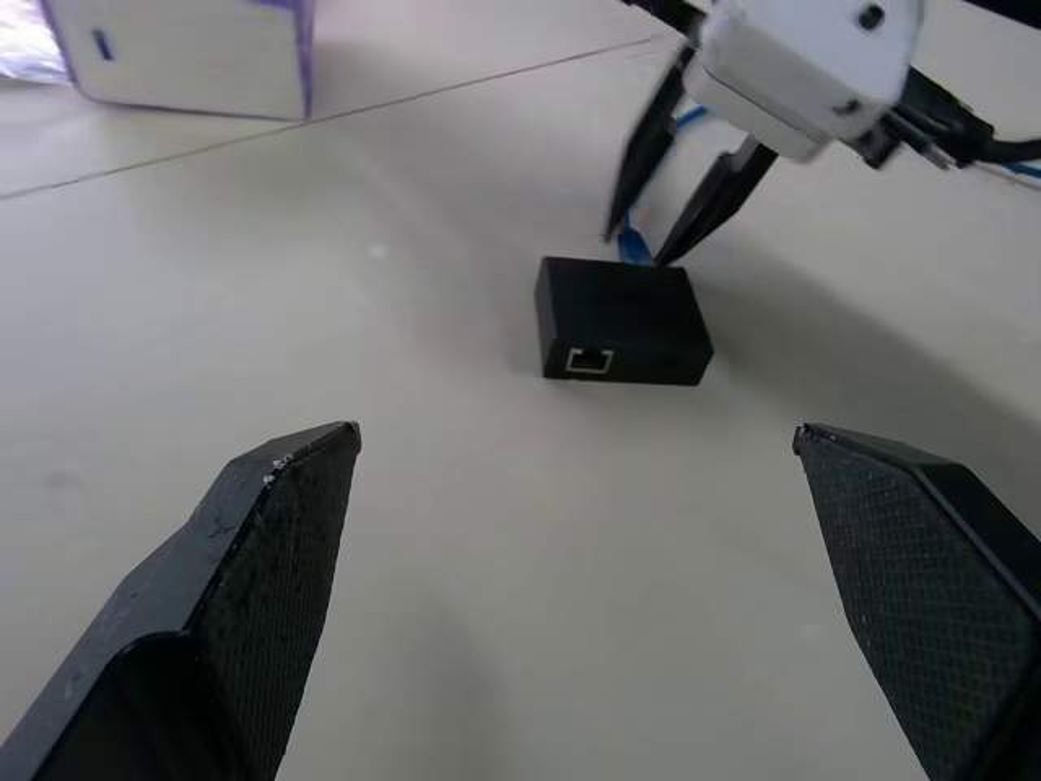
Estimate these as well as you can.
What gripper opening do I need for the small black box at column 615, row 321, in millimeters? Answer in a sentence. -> Width-wise, the small black box at column 615, row 321 comes in at 56 mm.
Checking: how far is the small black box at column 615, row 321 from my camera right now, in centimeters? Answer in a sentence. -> The small black box at column 615, row 321 has a depth from the camera of 20.6 cm.
